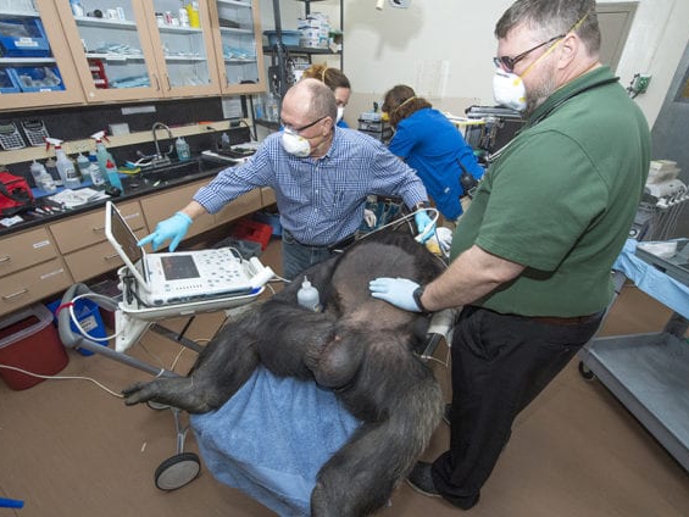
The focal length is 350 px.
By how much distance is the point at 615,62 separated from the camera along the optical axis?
310cm

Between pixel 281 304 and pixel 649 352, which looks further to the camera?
pixel 649 352

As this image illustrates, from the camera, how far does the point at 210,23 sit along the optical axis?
9.07ft

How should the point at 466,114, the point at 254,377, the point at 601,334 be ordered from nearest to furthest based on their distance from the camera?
the point at 254,377, the point at 601,334, the point at 466,114

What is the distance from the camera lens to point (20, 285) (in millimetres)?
2024

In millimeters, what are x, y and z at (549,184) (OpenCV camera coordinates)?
(447, -161, 754)

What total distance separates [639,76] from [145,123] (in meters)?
4.26

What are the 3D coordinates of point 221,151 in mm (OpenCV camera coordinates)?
(-1171, -1016, 3358)

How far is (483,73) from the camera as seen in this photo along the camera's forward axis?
12.2ft

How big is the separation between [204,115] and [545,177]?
11.0ft

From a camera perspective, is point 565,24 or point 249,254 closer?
point 565,24

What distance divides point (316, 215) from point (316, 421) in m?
0.94

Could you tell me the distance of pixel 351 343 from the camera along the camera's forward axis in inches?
46.1

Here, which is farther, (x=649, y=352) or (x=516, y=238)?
(x=649, y=352)

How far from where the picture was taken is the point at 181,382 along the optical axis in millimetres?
1190

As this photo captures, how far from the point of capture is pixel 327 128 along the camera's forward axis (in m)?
1.50

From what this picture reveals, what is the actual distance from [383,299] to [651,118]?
348cm

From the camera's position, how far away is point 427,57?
3988mm

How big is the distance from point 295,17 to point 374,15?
0.96 metres

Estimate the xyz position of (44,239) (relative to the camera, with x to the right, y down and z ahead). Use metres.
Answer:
(-1.73, -0.11, 2.06)

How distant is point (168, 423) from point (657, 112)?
4.43 metres

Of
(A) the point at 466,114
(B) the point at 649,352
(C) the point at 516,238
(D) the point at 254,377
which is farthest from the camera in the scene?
(A) the point at 466,114

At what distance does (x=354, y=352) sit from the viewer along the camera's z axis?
1144 millimetres
